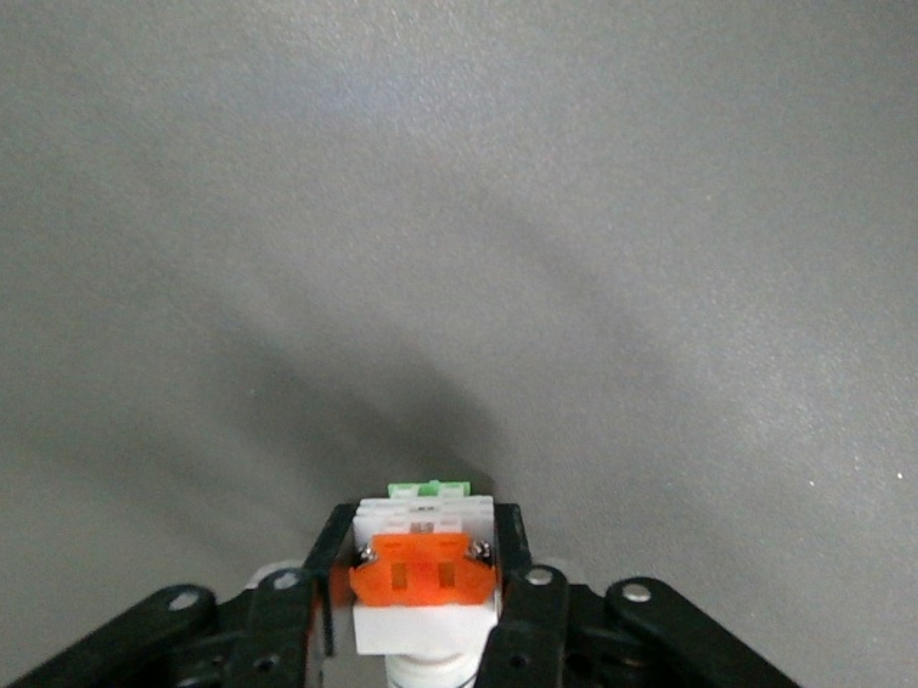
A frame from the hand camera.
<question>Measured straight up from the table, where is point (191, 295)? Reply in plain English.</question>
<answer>Its height is 0.0 cm.</answer>
